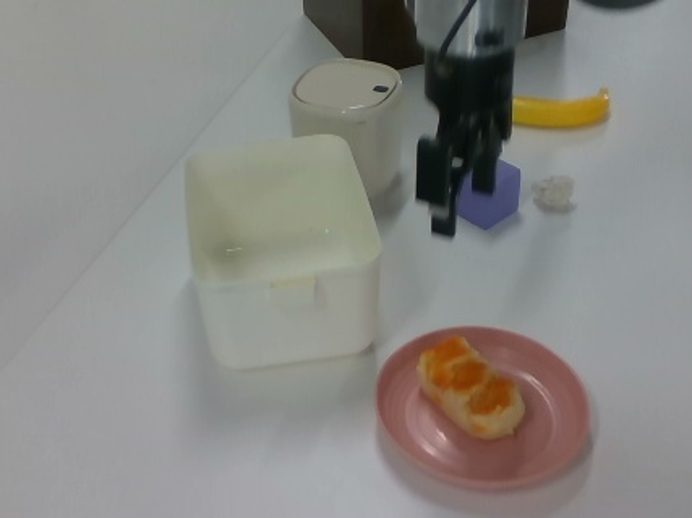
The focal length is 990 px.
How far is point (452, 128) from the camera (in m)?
0.827
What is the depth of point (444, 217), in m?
0.854
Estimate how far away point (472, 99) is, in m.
0.807
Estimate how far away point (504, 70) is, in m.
0.804
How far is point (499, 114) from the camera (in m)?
0.905
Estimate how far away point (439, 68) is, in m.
0.806
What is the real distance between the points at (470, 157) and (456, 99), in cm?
5.7
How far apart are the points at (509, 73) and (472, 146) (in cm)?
6.9
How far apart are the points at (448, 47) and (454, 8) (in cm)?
3.3
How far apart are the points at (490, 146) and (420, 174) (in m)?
0.106
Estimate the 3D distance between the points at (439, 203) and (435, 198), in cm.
0.6
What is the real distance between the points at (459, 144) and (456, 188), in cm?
3.8
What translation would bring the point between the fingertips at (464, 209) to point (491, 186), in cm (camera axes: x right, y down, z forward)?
2.9, -2.1, 2.0
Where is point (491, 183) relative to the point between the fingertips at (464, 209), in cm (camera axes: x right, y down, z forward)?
2.9, -2.4, 1.8
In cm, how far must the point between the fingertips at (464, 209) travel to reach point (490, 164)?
5.0
